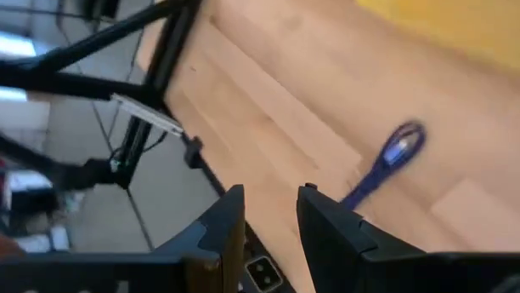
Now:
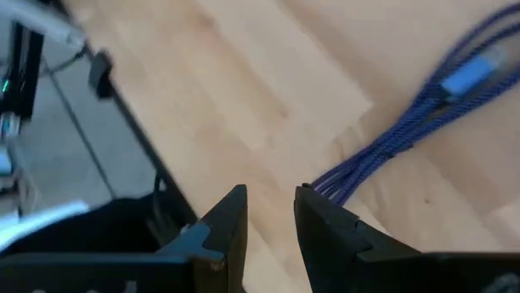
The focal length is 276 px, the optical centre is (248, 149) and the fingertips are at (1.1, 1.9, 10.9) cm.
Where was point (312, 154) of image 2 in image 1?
[334, 189]
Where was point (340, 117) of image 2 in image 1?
[347, 166]
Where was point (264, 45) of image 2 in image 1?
[302, 130]
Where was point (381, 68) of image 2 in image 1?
[363, 139]
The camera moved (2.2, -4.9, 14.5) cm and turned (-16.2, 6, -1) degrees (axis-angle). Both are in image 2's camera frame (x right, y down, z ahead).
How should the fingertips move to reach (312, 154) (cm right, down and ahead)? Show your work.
Match in image 1: (334, 189)
Lens distortion: small
Corrected for the turn = (334, 189) rotated by (16.2, -6, 1) degrees = (303, 112)
Shift in y = 112 − 154 = -42 px
Pixels from centre = 112 − 149 = -37 px
Depth = (focal length × move down − pixels from centre × move ahead) ÷ shift = (276 × (-4.9) − (-37) × 14.5) ÷ (-42) = (-1352.4 − (-536.5)) ÷ (-42) = -815.9 ÷ (-42) = 19.4 cm
Right of the camera = (x − centre x) × depth ÷ focal length = (312 − 248) × 19.4 ÷ 276 = 4.5 cm
Down from the camera = (y − centre y) × depth ÷ focal length = (154 − 149) × 19.4 ÷ 276 = 0.4 cm
From the fingertips = (right, down, depth) − fingertips = (4.5, 0.4, 19.4) − (1.1, 1.9, 10.9) = (3.4, -1.5, 8.5) cm
Between the fingers? no
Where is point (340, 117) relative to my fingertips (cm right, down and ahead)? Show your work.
Match in image 1: (347, 166)
Lens distortion: small
Corrected for the turn = (347, 166) rotated by (16.2, -6, 1) degrees = (317, 89)
Shift in y = 89 − 117 = -28 px
Pixels from centre = 89 − 149 = -60 px
Depth = (focal length × move down − pixels from centre × move ahead) ÷ shift = (276 × (-4.9) − (-60) × 14.5) ÷ (-28) = (-1352.4 − (-870)) ÷ (-28) = -482.4 ÷ (-28) = 17.2 cm
Right of the camera = (x − centre x) × depth ÷ focal length = (340 − 248) × 17.2 ÷ 276 = 5.7 cm
Down from the camera = (y − centre y) × depth ÷ focal length = (117 − 149) × 17.2 ÷ 276 = -2.0 cm
From the fingertips = (right, down, depth) − fingertips = (5.7, -2.0, 17.2) − (1.1, 1.9, 10.9) = (4.6, -3.9, 6.3) cm
Between the fingers? no
